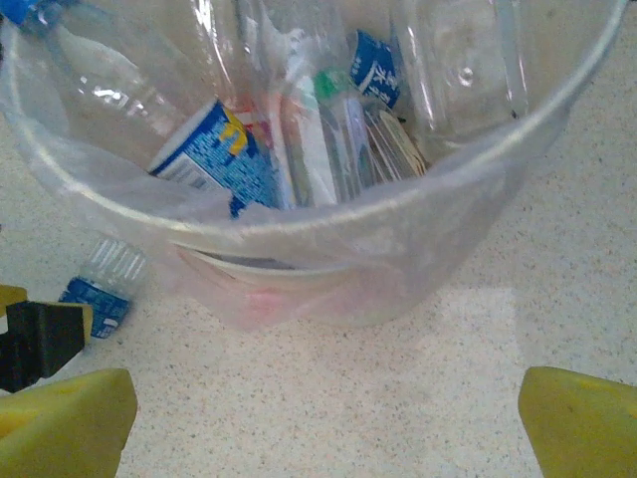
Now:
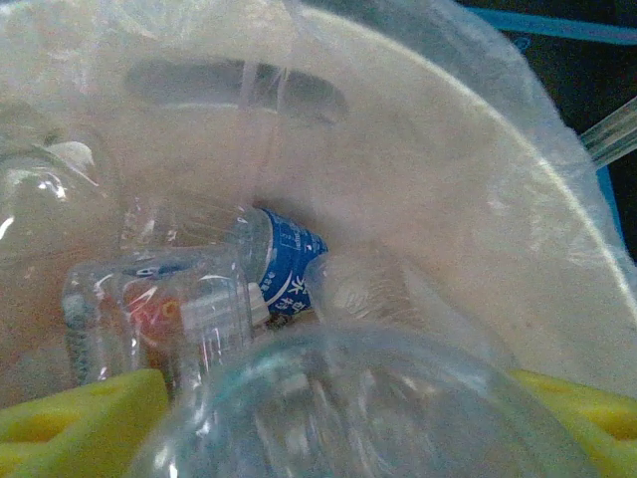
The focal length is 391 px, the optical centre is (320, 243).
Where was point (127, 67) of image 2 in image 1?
out of view
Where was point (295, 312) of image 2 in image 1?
[380, 103]
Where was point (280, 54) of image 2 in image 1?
out of view
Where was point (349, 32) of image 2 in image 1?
out of view
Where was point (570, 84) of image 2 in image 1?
out of view
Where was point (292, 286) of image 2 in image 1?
[376, 74]
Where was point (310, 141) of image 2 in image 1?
out of view
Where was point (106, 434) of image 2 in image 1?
on the gripper
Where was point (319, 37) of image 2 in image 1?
out of view
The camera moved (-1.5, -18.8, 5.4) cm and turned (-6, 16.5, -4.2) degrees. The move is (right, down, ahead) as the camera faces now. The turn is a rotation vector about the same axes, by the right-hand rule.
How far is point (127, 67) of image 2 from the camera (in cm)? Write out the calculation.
Same point in image 1: out of view, so can't triangulate
Depth by eye ≈ 13.9 cm
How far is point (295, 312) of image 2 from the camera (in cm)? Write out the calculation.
Same point in image 1: (380, 103)
Lens distortion: small
With the camera's turn undone = (380, 103) rotated by (6, -16.5, 4.2) degrees = (279, 57)
Parallax in y = 57 − 312 = -255 px
Pixels from centre = 57 − 243 = -186 px
Depth = (focal length × move down − pixels from centre × move ahead) / parallax = (391 × (-18.8) − (-186) × 5.4) / (-255) = (-7350.8 − (-1004.4)) / (-255) = -6346.4 / (-255) = 24.9 cm
